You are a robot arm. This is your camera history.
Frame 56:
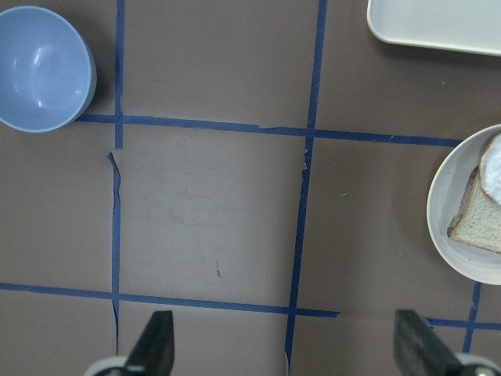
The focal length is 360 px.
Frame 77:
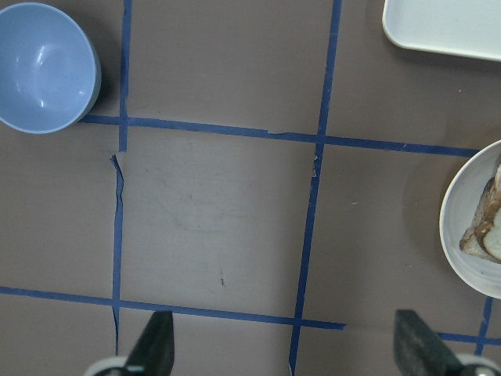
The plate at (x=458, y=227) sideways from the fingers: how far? Right: 236 millimetres
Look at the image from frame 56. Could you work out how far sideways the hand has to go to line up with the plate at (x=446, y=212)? Right: 228 millimetres
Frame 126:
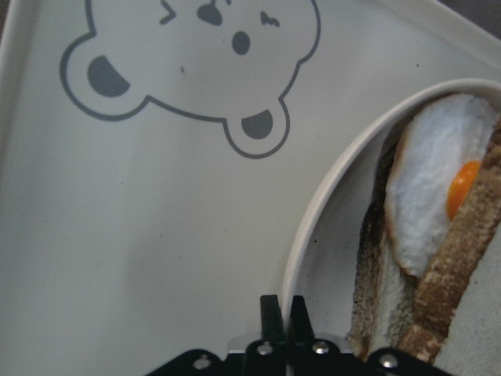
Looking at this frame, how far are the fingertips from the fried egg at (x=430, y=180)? Approx. 93 millimetres
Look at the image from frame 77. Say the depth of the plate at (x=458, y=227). Approx. 442 millimetres
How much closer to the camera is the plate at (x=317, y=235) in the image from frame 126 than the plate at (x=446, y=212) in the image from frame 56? 281 millimetres
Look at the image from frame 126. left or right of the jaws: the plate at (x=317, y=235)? Right
